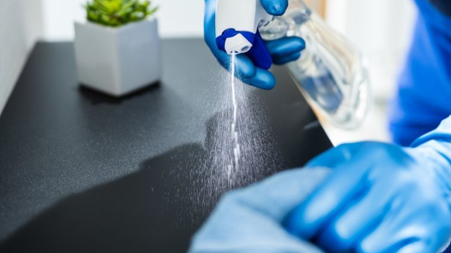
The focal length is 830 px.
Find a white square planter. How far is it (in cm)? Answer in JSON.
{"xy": [117, 56], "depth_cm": 83.7}
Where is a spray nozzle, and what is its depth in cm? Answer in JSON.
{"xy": [241, 15], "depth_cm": 75.7}
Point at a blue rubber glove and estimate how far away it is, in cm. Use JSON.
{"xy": [424, 180], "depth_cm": 64.2}
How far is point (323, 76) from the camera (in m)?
0.976
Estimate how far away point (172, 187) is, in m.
0.696
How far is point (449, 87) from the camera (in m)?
1.050
